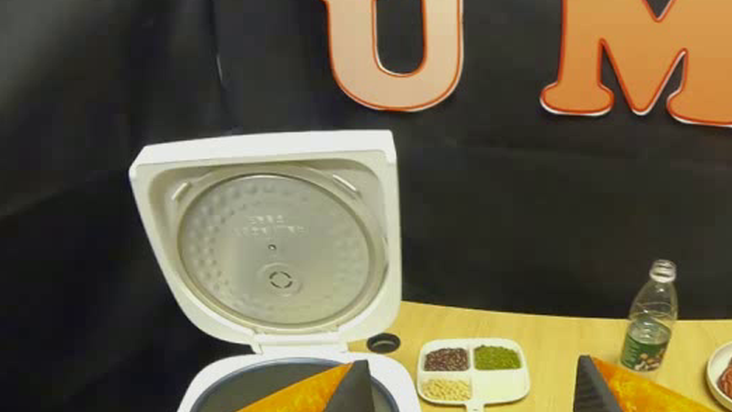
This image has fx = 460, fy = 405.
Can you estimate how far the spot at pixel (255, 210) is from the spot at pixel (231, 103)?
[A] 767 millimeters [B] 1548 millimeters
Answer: A
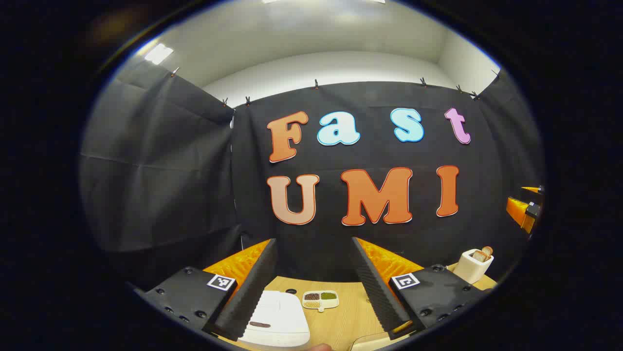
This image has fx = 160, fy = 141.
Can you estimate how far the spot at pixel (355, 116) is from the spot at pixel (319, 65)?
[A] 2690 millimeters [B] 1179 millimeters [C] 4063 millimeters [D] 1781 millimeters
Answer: B
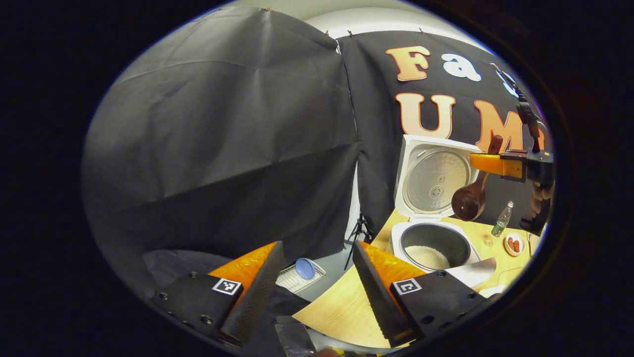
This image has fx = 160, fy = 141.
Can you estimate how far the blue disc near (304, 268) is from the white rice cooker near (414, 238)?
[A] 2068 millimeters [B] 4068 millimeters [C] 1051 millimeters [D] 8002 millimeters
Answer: C
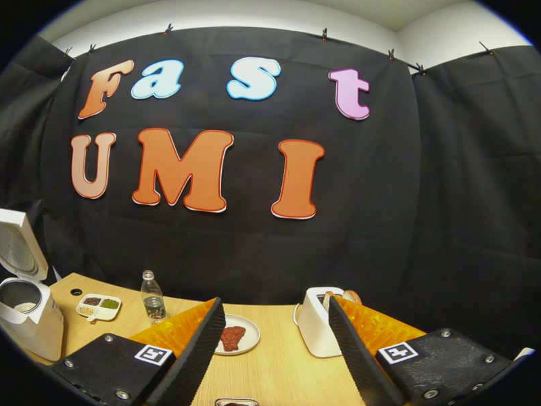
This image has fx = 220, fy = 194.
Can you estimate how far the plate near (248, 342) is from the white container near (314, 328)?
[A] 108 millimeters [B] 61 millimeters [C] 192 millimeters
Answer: C
